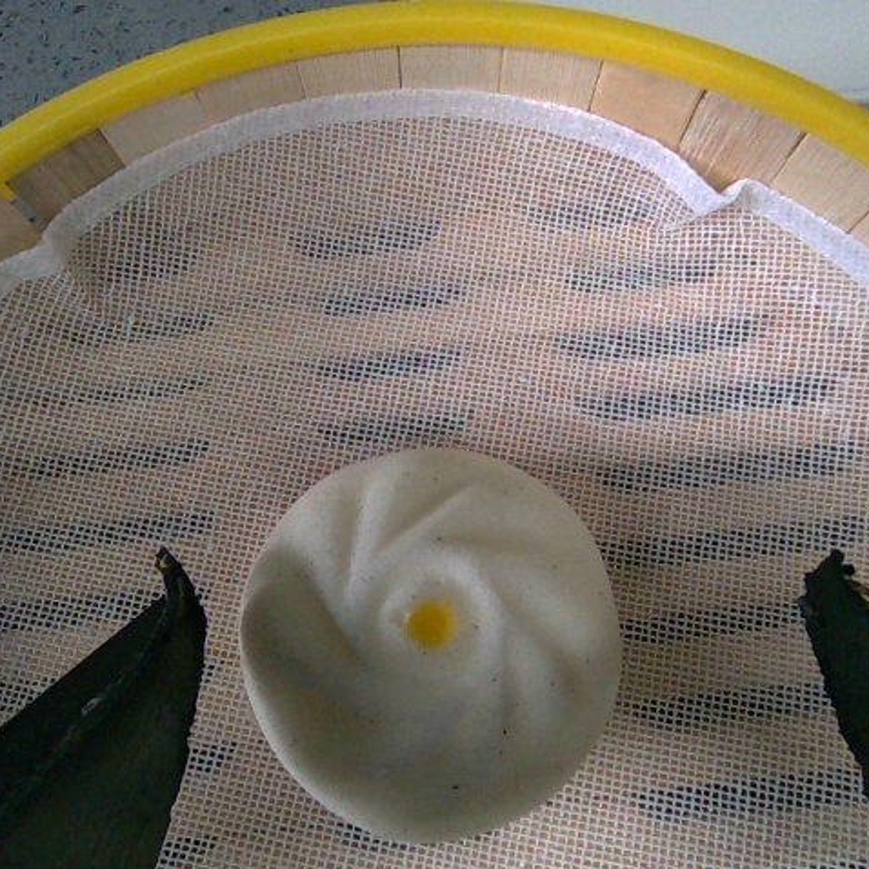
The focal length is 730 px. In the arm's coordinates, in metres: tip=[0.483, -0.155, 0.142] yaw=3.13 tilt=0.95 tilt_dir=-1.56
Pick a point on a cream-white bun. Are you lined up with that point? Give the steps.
Cream-white bun: pixel (431, 622)
Where the gripper would land, going straight down: (491, 599)
Error right in the image ≈ -0.008 m
Error up in the image ≈ -0.005 m
Image right, in the arm's axes = (cos(yaw), sin(yaw)) = (cos(3.13), sin(3.13)) = (-1.000, 0.012)
Image up, in the arm's axes = (-sin(yaw), cos(yaw)) = (-0.012, -1.000)
Move = error right · image right + error up · image up = -0.008 · (-1.000, 0.012) + (-0.005) · (-0.012, -1.000) = (0.008, 0.005) m
New position = tip + move = (0.483, -0.155) + (0.008, 0.005) = (0.491, -0.150) m
Length of the move = √(0.008² + 0.005²) = 0.009 m
Lined up (within 0.02 m)? 0.009 < 0.02, so yes
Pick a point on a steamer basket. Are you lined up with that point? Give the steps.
Steamer basket: pixel (722, 768)
Where the gripper would land, going straight down: (491, 599)
Error right in the image ≈ 0.039 m
Error up in the image ≈ -0.022 m
Image right, in the arm's axes = (cos(yaw), sin(yaw)) = (cos(3.13), sin(3.13)) = (-1.000, 0.012)
Image up, in the arm's axes = (-sin(yaw), cos(yaw)) = (-0.012, -1.000)
Move = error right · image right + error up · image up = 0.039 · (-1.000, 0.012) + (-0.022) · (-0.012, -1.000) = (-0.039, 0.022) m
New position = tip + move = (0.483, -0.155) + (-0.039, 0.022) = (0.444, -0.133) m
Length of the move = √((-0.039)² + 0.022²) = 0.045 m
Lined up (within 0.02 m)? 0.045 ≥ 0.02, so no
